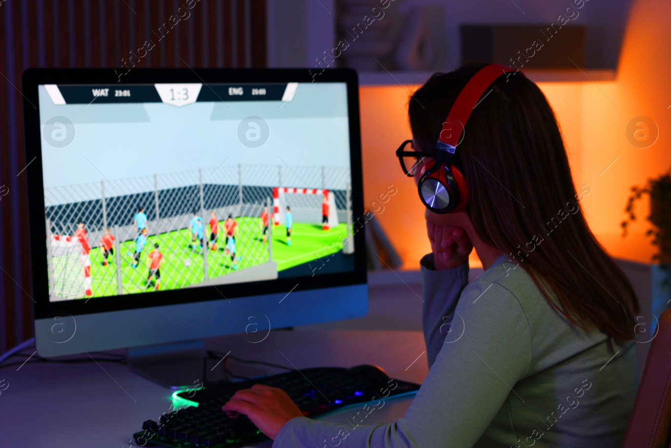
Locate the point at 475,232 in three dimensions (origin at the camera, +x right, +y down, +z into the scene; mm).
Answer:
(206, 13, 998)

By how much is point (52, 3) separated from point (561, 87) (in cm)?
192

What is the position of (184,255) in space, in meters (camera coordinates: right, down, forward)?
(-0.27, 0.06, 1.23)

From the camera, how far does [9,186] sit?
236 centimetres

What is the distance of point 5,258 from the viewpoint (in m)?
2.37

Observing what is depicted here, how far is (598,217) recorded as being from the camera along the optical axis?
8.97 ft

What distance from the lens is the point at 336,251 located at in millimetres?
1352

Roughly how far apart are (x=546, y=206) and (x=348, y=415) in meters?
0.43

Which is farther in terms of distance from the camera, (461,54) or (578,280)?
(461,54)

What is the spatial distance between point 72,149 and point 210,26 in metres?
1.50

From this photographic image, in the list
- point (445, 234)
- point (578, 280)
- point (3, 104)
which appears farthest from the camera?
point (3, 104)

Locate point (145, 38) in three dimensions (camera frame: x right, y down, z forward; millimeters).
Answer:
(-678, -661, 2453)

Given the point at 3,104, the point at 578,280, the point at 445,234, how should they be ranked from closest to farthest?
1. the point at 578,280
2. the point at 445,234
3. the point at 3,104

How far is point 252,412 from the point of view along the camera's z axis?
36.5 inches

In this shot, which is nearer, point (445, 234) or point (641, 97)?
point (445, 234)

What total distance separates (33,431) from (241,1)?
194 centimetres

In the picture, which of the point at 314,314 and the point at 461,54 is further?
the point at 461,54

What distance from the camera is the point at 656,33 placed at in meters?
2.45

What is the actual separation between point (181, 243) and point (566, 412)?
0.71m

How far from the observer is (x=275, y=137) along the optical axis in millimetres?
1289

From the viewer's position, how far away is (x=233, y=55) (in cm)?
255

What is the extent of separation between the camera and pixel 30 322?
7.93 ft

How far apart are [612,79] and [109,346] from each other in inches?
86.2
